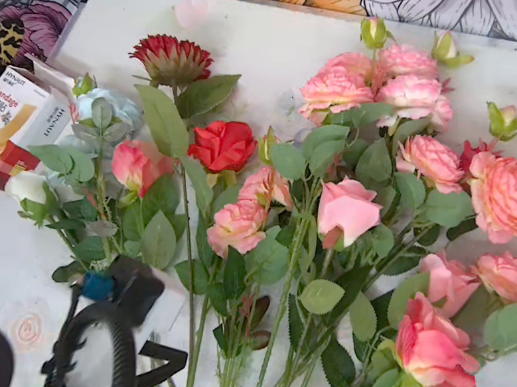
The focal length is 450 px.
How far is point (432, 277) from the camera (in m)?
0.39
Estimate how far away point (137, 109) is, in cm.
56.0
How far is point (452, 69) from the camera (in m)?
0.51
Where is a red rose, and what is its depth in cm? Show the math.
Position in the image: (225, 144)
Endpoints: (222, 121), (222, 171)
Span in the image = 171 − 121 = 50 px
True span ≈ 5.3 cm
Distance = focal length × true span ÷ span in the image = 450 × 5.3 ÷ 50 = 47.7 cm
